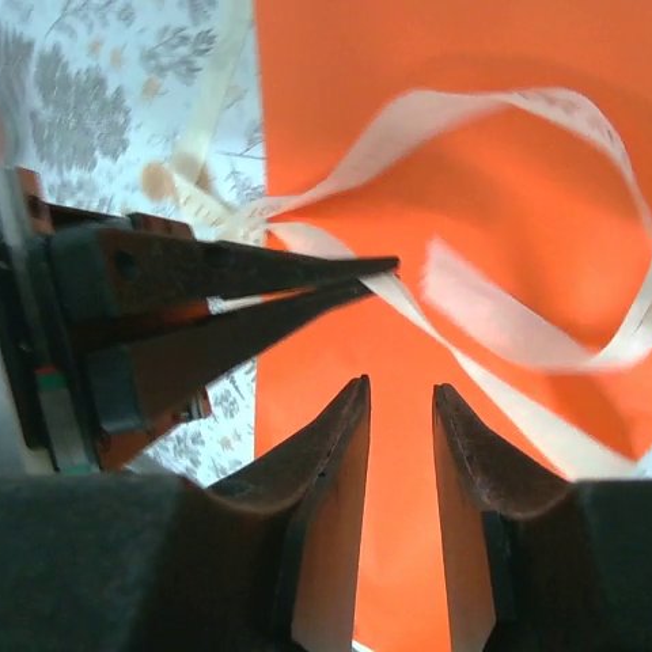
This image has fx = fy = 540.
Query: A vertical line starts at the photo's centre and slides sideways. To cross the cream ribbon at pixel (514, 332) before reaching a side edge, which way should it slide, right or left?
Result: right
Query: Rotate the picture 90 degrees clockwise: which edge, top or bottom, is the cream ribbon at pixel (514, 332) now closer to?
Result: bottom
